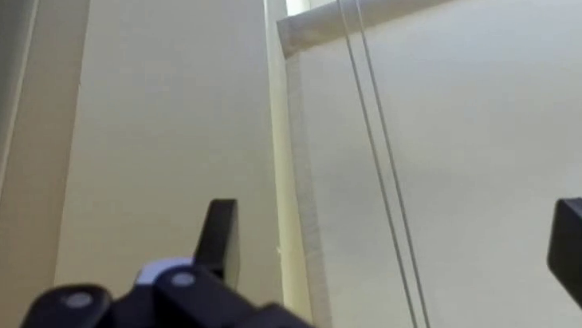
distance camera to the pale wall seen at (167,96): 36.5cm
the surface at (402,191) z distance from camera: 27.3cm
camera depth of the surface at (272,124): 32.8cm
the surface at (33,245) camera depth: 36.9cm
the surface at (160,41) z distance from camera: 39.1cm
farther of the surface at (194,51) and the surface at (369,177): the surface at (194,51)
